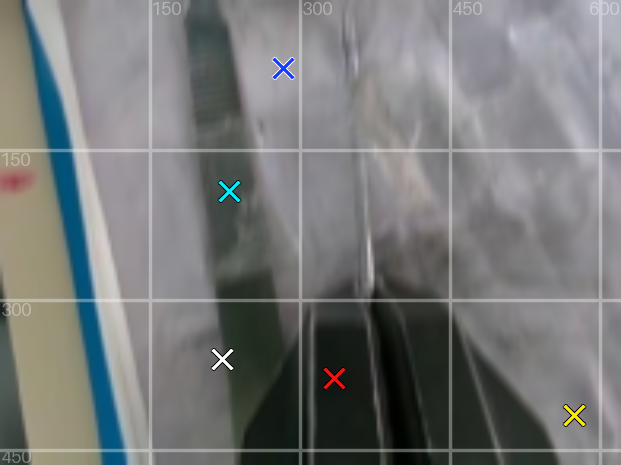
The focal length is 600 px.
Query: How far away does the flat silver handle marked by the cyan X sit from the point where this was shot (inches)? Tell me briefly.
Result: Depth: 4.4 in.
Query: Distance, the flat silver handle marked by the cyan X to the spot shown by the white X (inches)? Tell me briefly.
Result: roughly 1.2 in
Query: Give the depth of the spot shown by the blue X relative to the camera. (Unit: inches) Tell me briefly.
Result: Depth: 4.8 in.
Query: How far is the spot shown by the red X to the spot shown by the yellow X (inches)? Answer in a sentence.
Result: That's roughly 1.9 in.
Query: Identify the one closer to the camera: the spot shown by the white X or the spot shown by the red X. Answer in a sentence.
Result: That would be the spot shown by the red X.
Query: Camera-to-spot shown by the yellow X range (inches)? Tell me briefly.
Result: About 3.7 in.
